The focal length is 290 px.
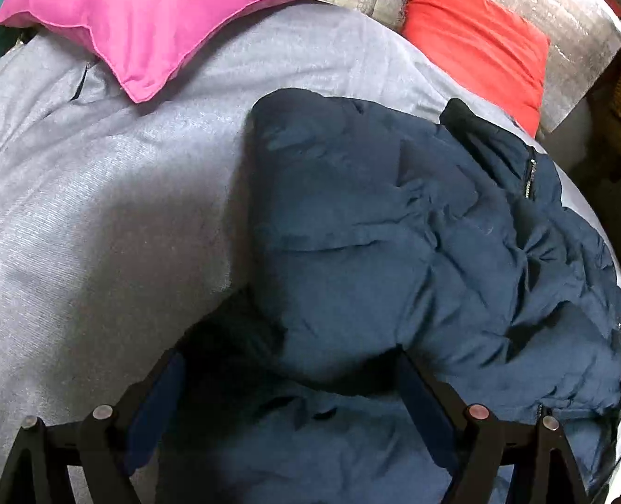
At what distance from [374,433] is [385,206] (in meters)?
0.11

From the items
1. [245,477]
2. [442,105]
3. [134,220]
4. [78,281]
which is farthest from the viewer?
[442,105]

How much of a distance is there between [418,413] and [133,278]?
147 millimetres

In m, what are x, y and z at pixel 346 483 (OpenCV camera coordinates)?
(0.019, 0.104, 0.098)

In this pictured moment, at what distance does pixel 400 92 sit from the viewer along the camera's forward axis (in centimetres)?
31.3

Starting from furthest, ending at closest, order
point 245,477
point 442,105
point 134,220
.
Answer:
point 442,105
point 134,220
point 245,477

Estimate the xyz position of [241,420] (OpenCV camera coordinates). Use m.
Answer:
(-0.029, 0.072, 0.105)

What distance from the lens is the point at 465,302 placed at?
12.2 centimetres

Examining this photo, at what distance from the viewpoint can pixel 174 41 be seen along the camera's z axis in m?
0.17

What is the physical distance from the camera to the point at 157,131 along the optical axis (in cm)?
18.3

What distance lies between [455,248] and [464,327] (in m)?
0.04

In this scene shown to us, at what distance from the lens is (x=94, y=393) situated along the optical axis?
95mm

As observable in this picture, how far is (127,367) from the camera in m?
0.11

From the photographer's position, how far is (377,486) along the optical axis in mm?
98

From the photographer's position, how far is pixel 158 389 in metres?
0.08

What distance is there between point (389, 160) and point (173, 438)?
0.606ft

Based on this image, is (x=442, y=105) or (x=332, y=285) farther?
(x=442, y=105)

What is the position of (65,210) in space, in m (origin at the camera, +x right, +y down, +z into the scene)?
(-0.159, -0.032, 0.136)

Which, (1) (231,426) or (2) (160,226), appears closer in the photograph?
(1) (231,426)

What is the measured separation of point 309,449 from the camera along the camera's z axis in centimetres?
10.4

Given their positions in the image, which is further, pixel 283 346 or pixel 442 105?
pixel 442 105

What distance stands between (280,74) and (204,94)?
0.09 meters

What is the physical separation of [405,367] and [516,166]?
234mm
